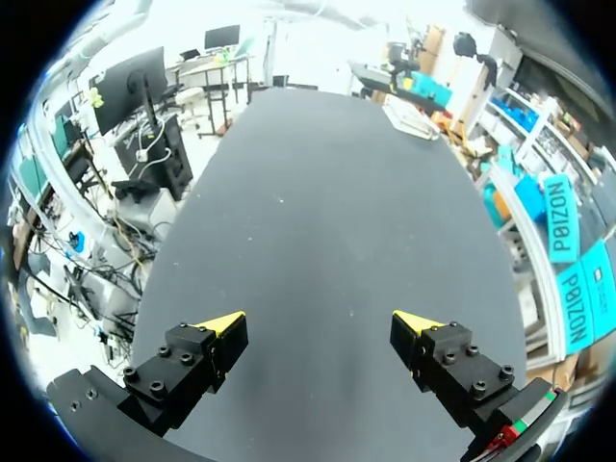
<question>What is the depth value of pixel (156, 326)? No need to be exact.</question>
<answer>~0.18 m.</answer>
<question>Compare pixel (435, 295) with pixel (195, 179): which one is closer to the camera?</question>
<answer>Pixel (435, 295).</answer>
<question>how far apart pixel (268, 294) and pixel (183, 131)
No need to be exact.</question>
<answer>~2.46 m.</answer>
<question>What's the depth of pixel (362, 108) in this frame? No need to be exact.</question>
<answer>~0.60 m.</answer>
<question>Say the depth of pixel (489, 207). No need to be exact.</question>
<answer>~1.45 m.</answer>
